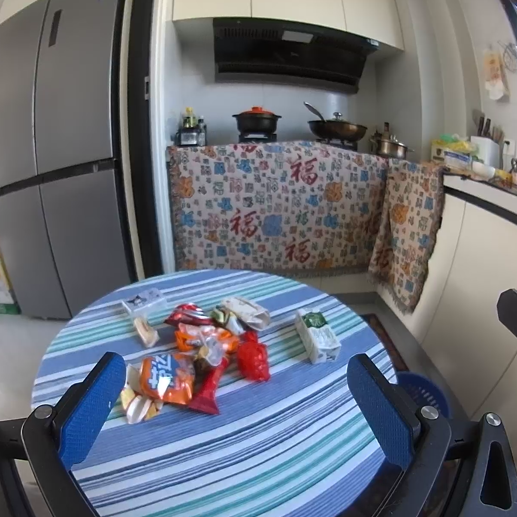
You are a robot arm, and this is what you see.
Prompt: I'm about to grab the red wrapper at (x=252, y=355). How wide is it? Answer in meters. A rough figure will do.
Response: ~0.05m

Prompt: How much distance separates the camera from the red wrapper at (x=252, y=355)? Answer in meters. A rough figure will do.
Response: ~0.37m

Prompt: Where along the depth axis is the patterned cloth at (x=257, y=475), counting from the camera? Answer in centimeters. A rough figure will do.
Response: ~24cm

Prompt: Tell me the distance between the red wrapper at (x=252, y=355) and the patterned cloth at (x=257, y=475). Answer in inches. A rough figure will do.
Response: ~7in

